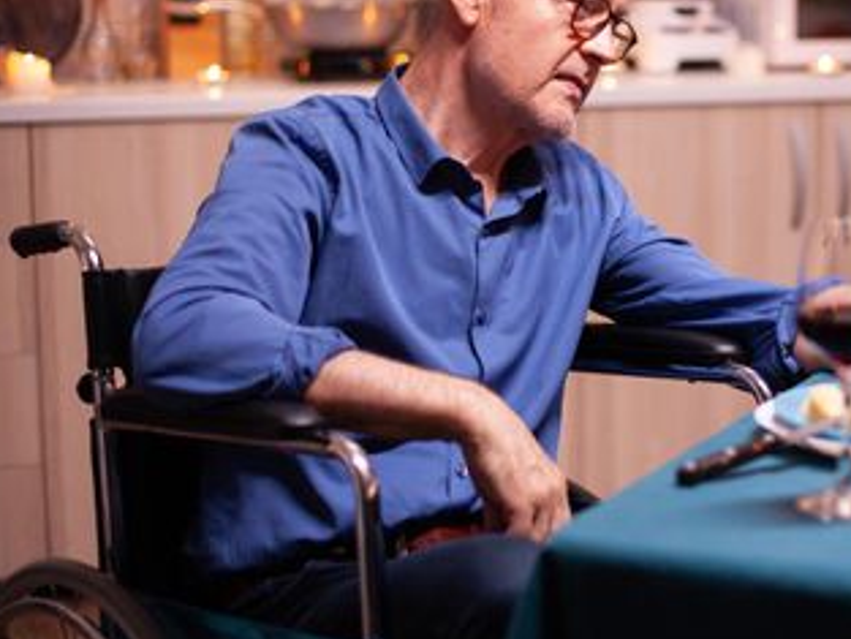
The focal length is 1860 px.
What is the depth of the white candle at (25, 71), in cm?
369.1
